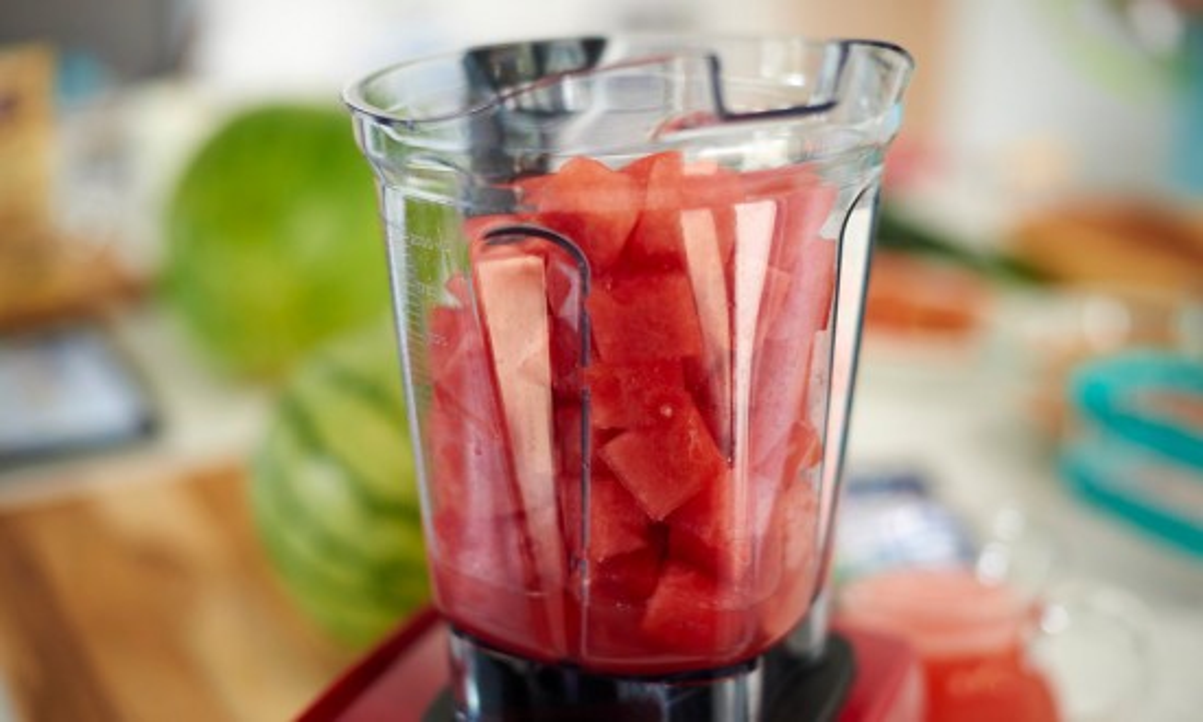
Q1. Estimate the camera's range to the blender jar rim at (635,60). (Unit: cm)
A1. 69.0 cm

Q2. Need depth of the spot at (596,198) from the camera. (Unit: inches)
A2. 24.9 in

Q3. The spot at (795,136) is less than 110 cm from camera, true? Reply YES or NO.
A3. YES

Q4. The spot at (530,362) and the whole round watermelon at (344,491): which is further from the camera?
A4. the whole round watermelon at (344,491)

